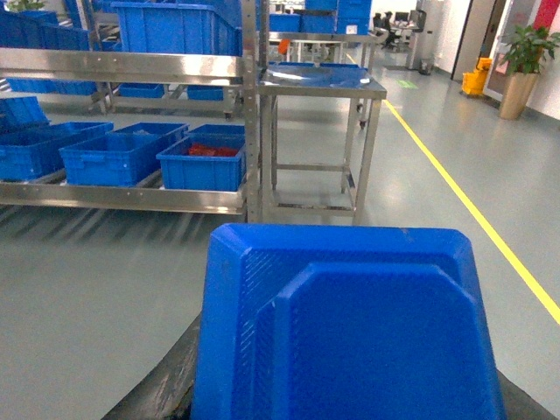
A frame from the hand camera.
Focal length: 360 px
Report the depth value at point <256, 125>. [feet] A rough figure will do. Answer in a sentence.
From where the picture was taken, point <256, 125> is about 5 ft away.

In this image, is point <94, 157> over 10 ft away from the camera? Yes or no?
No

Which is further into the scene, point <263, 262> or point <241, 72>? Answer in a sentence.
Of point <263, 262> and point <241, 72>, the one farther from the camera is point <241, 72>.

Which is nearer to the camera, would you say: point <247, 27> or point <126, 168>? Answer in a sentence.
Of point <247, 27> and point <126, 168>, the one in front from the camera's view is point <247, 27>.

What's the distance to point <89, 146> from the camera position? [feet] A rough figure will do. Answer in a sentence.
The camera sees point <89, 146> at a depth of 6 ft.

